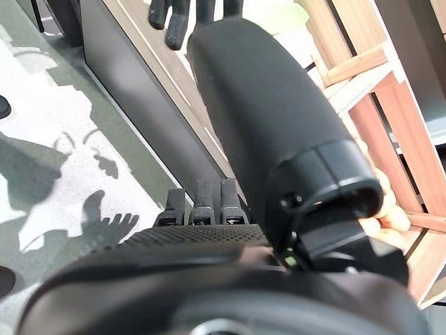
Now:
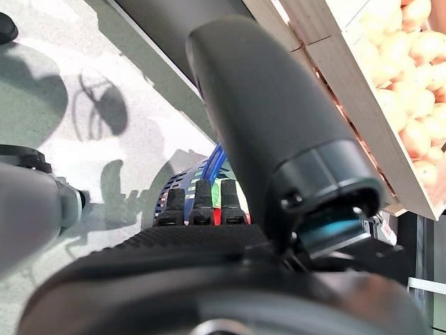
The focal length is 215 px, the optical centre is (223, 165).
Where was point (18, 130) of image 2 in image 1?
out of view
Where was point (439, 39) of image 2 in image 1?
hidden
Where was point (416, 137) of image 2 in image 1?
hidden
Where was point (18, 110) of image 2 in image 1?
out of view
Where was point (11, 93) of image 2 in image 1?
out of view
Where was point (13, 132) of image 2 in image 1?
out of view
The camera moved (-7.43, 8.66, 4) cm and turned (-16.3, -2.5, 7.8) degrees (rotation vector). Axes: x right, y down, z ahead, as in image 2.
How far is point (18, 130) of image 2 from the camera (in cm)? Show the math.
In image 1: out of view, so can't triangulate
Depth by eye ≈ 42.3 cm
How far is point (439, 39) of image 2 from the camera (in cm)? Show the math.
In image 1: hidden, so can't triangulate
Depth by eye ≈ 37.9 cm
